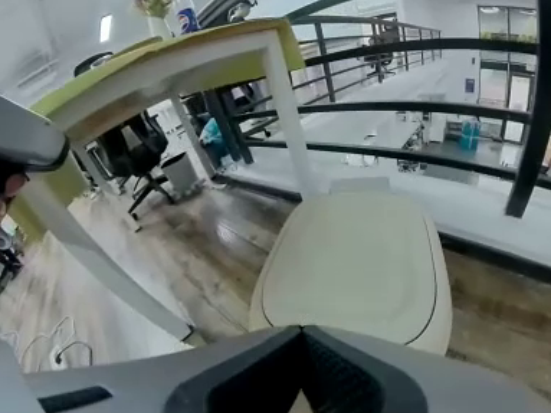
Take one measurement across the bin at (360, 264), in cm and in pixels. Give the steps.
Real size: about 21.4 cm
Opposite edges: (271, 248), (447, 271)
Size in the image = sqrt((447 - 271)^2 + (271 - 248)^2) = 177 px
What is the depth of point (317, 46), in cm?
184.2
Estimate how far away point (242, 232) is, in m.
1.026
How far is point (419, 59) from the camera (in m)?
3.738
